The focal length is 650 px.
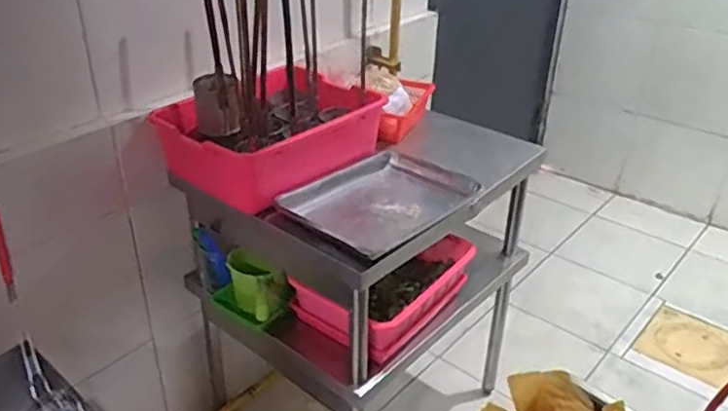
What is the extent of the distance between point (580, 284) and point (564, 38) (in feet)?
3.222

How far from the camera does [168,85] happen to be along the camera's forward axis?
55.07 inches

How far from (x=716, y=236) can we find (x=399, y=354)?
1781 millimetres

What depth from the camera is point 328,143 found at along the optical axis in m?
1.316

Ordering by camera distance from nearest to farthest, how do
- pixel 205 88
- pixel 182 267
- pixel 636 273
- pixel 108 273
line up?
pixel 205 88, pixel 108 273, pixel 182 267, pixel 636 273

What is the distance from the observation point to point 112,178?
1355 millimetres

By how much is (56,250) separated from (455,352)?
1.274 m

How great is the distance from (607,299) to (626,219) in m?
0.522

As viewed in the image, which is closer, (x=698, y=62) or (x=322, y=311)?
(x=322, y=311)

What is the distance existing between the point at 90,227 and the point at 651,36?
6.860ft

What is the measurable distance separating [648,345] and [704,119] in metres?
0.965

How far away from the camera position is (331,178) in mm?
1351

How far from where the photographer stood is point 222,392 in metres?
1.807

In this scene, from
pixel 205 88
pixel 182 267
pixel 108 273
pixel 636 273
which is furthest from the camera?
pixel 636 273

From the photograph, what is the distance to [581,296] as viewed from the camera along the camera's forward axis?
229.2 centimetres

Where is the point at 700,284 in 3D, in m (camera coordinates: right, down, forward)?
(1.301, 0.307, 2.612)

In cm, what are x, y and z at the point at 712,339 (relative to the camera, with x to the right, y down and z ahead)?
(107.2, 41.1, 207.7)

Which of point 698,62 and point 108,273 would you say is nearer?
point 108,273

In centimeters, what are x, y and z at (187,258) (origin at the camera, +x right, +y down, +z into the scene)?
(-44.2, 13.3, 160.2)

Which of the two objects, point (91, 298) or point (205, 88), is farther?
point (91, 298)

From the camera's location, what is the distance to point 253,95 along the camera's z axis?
1.331 metres

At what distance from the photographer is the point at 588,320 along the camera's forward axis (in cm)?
219.1

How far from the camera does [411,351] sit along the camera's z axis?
4.640ft
